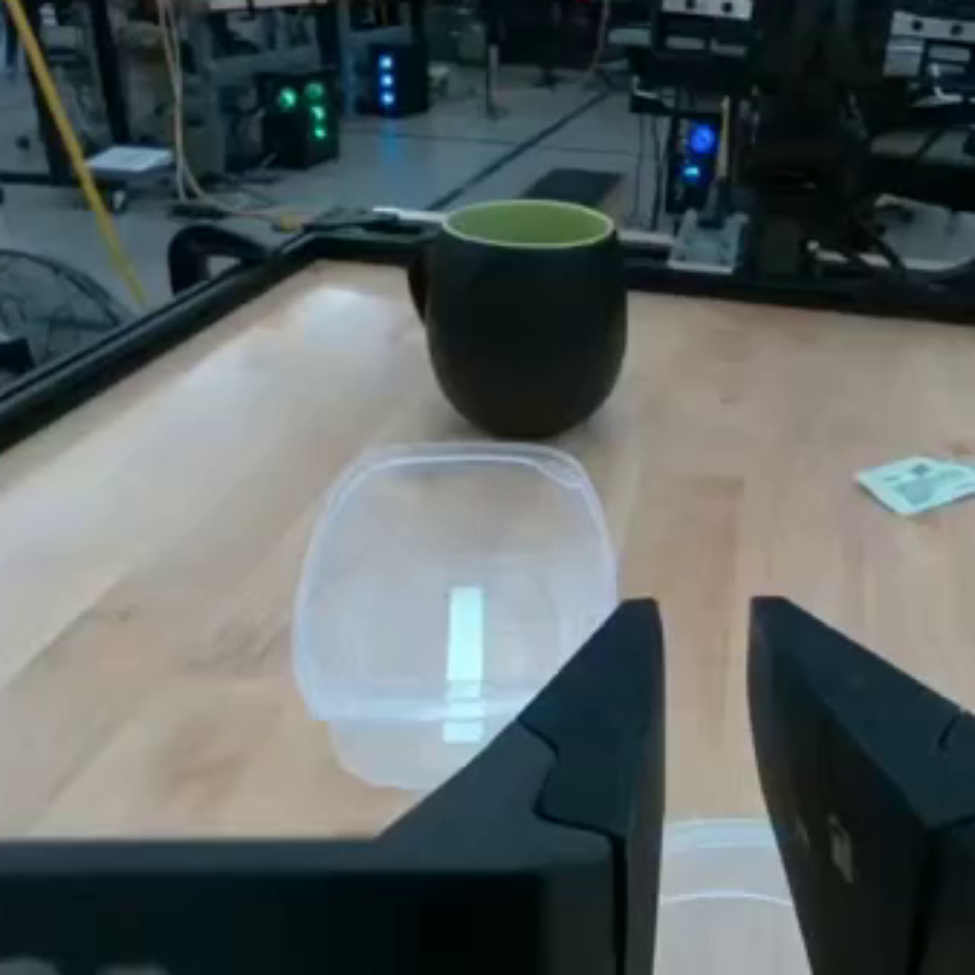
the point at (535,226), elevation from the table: 3.8 inches
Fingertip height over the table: 6.1 inches
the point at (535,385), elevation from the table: 1.4 inches
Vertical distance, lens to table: 8.8 inches
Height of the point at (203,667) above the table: 0.0 inches
